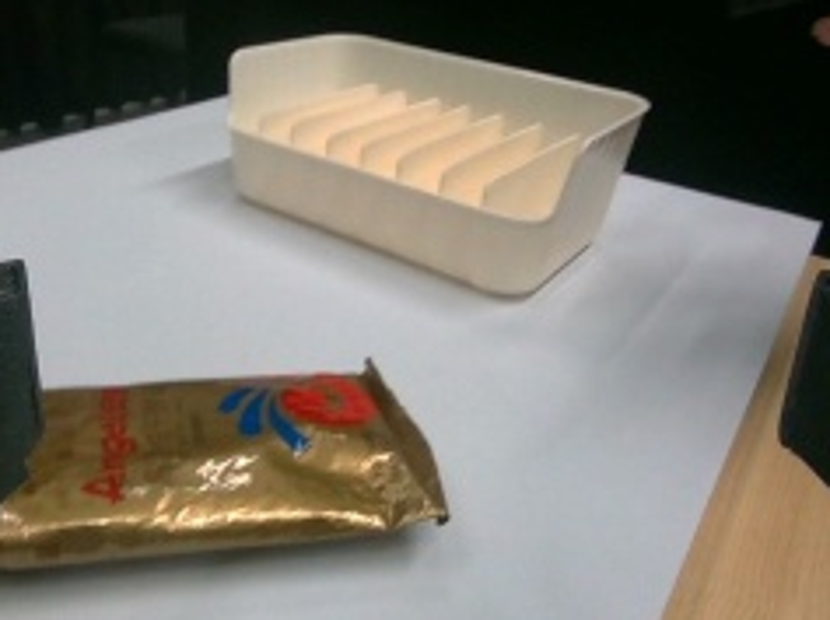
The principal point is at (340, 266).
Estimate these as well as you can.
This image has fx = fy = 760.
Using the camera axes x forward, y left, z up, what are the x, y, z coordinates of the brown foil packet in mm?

(239, 46, -63)

